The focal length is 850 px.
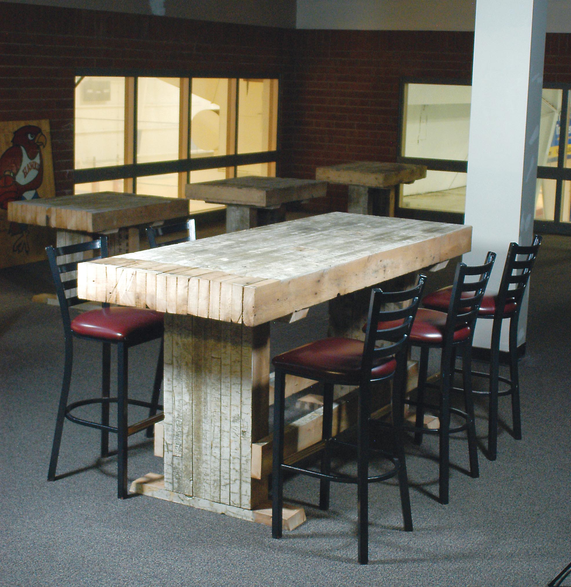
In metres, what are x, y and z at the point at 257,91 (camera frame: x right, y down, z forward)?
(-0.35, -2.56, 10.80)

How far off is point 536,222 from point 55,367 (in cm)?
685

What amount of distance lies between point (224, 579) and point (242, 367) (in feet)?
2.37

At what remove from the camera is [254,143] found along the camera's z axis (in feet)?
35.6

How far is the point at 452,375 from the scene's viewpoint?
401cm

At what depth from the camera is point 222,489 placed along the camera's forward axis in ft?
10.6

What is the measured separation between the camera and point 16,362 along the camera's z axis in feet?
16.5

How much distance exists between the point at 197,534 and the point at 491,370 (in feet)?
5.14

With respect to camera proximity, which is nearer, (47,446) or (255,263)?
(255,263)

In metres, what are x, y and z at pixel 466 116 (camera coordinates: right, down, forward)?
(2.22, -2.17, 10.44)

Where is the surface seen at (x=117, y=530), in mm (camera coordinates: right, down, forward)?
(-610, 860, 3088)

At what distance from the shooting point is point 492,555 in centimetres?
298

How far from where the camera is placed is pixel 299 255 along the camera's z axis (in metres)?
3.29

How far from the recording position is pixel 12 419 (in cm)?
412

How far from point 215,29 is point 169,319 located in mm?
7257

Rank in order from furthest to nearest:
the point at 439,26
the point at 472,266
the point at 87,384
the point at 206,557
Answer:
the point at 439,26 → the point at 87,384 → the point at 472,266 → the point at 206,557

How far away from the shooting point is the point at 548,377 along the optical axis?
5.00 meters

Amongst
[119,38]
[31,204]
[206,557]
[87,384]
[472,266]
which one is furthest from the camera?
[119,38]

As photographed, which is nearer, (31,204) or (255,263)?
(255,263)

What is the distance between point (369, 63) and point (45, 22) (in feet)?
14.8

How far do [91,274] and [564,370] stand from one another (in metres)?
3.25

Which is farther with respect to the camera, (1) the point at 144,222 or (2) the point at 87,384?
(1) the point at 144,222

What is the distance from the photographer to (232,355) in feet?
10.1
